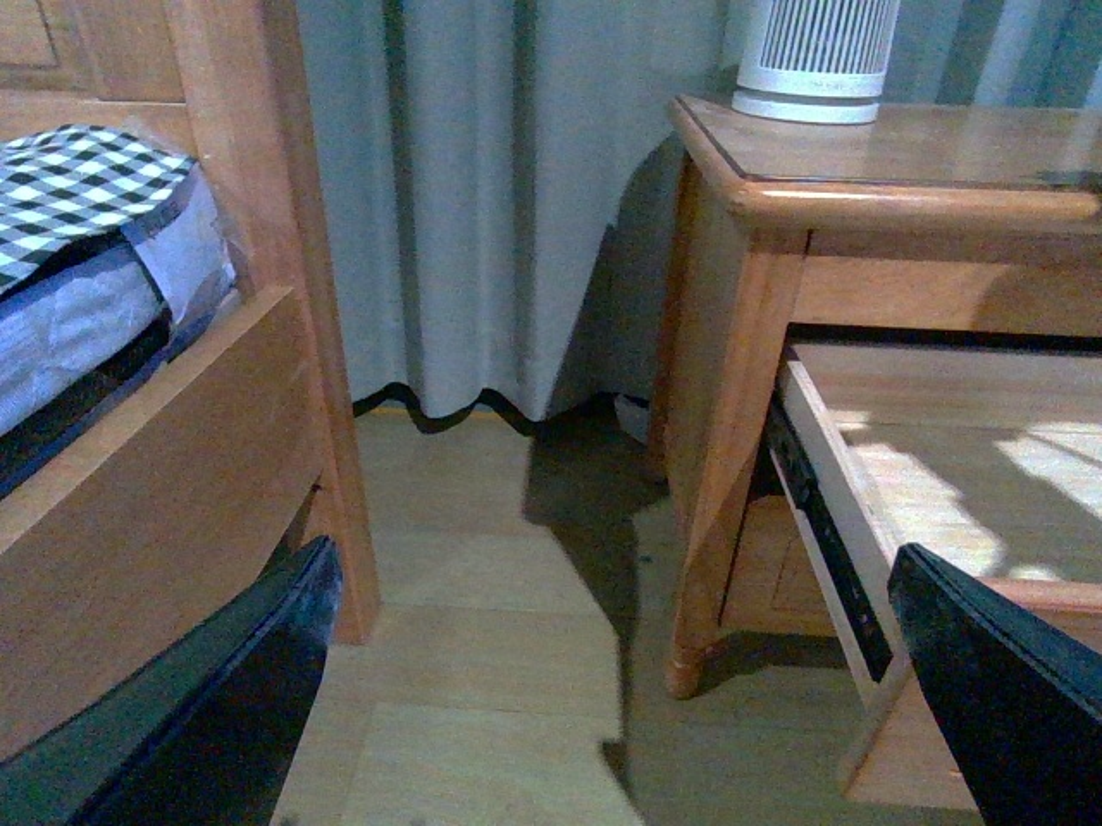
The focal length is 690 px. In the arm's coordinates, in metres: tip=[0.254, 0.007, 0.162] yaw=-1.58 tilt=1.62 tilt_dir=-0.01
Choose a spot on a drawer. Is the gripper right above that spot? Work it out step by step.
Drawer: at (827, 499)
Going straight down, the gripper lands: below the picture
Offset right in the picture ≈ 0.143 m
Offset up in the picture ≈ 0.224 m
Picture right, in the arm's axes = (cos(yaw), sin(yaw)) = (cos(-1.58), sin(-1.58)) = (-0.009, -1.000)
Picture up, in the arm's axes = (-sin(yaw), cos(yaw)) = (1.000, -0.009)
Move = offset right × picture right + offset up × picture up = 0.143 × (-0.009, -1.000) + 0.224 × (1.000, -0.009) = (0.223, -0.145) m
New position = tip + move = (0.254, 0.007) + (0.223, -0.145) = (0.477, -0.138) m
Length of the move = √(0.223² + (-0.145)²) = 0.266 m
Lined up (within 0.02 m)? 0.266 ≥ 0.02, so no
